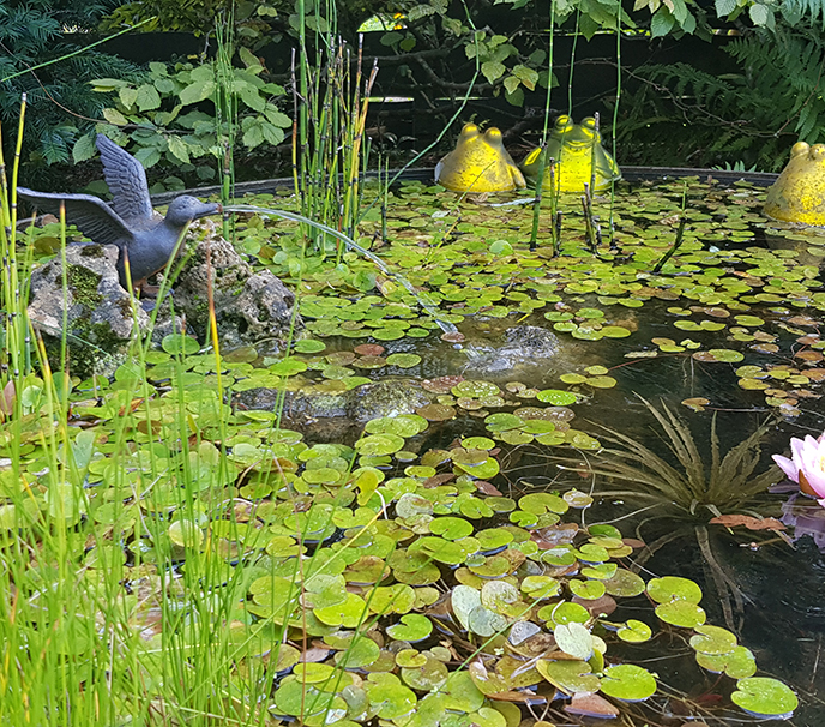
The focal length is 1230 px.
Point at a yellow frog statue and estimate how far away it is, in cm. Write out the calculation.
Location: (573, 158)
Edge pixels: (524, 160), (612, 157)
Size in pixels = sqrt((612 - 524)**2 + (160 - 157)**2) = 88 px
Physical size ~ 17.4 cm
Depth = focal length * physical size / size in pixels = 1230 * 17.4 / 88 = 243.2 cm
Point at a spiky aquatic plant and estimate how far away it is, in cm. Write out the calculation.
Location: (688, 486)
Edge pixels: (602, 428), (741, 594)
Size in pixels = sqrt((741 - 602)**2 + (594 - 428)**2) = 217 px
Physical size ~ 23.9 cm
Depth = focal length * physical size / size in pixels = 1230 * 23.9 / 217 = 135.5 cm
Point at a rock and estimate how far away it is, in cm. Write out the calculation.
Location: (338, 406)
Edge pixels: (235, 403), (429, 401)
Size in pixels = sqrt((429 - 235)**2 + (403 - 401)**2) = 194 px
Physical size ~ 23.7 cm
Depth = focal length * physical size / size in pixels = 1230 * 23.7 / 194 = 150.3 cm
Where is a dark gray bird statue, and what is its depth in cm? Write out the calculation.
Location: (125, 214)
Edge pixels: (19, 187), (178, 238)
Size in pixels = sqrt((178 - 19)**2 + (238 - 187)**2) = 167 px
Physical size ~ 22.2 cm
Depth = focal length * physical size / size in pixels = 1230 * 22.2 / 167 = 163.5 cm
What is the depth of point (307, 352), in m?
1.640
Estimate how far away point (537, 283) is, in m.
1.896
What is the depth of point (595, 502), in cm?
133.8
